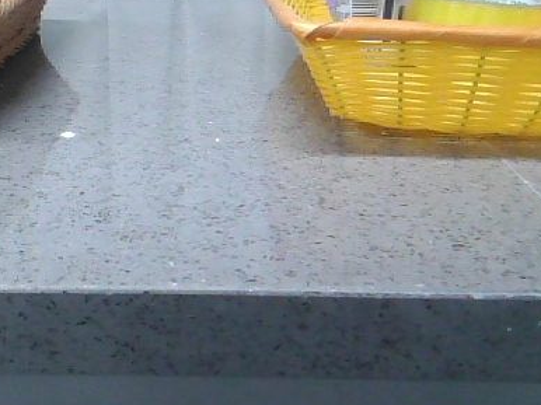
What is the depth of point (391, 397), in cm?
29.3
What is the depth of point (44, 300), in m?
0.253
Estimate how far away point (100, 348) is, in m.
0.261
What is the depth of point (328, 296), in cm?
25.1
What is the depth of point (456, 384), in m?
0.291
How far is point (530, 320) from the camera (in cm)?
25.2
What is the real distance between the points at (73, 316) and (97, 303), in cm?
1.1
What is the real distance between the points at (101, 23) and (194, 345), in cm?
66.1
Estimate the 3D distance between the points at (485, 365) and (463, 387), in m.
0.036
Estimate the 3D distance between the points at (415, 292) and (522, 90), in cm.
15.5
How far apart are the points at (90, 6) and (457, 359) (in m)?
0.691
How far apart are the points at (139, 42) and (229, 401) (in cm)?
63.0
